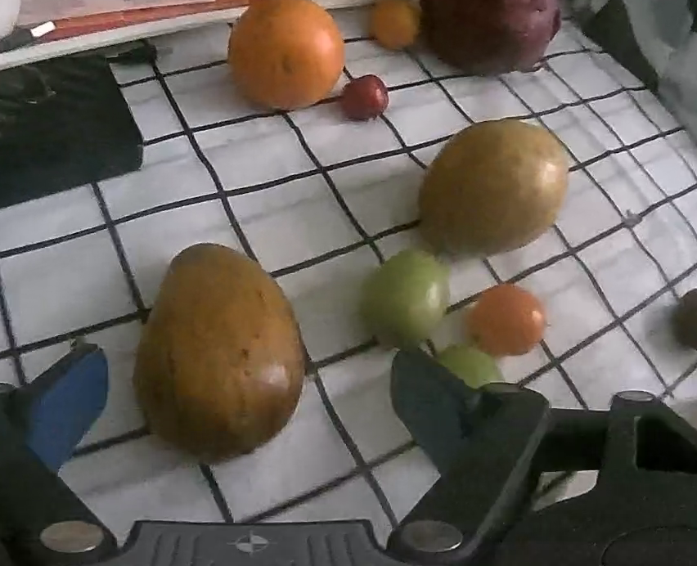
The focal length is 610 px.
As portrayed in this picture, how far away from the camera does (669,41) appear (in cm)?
36.8

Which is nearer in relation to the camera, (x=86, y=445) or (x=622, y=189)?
(x=86, y=445)

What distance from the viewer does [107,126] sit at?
0.231m

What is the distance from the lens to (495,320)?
0.722 feet

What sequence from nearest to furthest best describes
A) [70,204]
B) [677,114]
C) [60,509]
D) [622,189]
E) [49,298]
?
[60,509] → [49,298] → [70,204] → [622,189] → [677,114]

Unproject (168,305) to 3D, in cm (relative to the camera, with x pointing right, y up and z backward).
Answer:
(-5.4, -0.7, -17.8)

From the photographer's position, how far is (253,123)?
26.5 centimetres

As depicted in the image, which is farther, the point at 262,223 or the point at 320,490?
the point at 262,223

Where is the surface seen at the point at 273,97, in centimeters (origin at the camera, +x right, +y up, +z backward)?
(-3.2, 8.0, -25.5)

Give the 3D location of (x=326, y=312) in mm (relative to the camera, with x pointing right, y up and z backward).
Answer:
(-8, -11, -224)

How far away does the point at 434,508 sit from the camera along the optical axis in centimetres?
7.2

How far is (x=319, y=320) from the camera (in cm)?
22.1

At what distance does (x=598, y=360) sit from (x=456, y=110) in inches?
5.77

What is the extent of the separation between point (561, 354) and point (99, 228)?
0.191 metres

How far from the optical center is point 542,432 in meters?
0.092

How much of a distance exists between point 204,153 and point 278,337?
0.107 m

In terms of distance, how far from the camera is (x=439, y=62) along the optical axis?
1.069 feet

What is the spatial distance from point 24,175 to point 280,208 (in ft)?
0.341

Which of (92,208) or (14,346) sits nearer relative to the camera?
(14,346)

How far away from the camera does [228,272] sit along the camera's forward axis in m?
0.187

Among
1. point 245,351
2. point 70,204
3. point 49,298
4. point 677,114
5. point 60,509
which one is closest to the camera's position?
point 60,509

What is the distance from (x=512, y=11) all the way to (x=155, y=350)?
24.3 centimetres

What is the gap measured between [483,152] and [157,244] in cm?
12.8
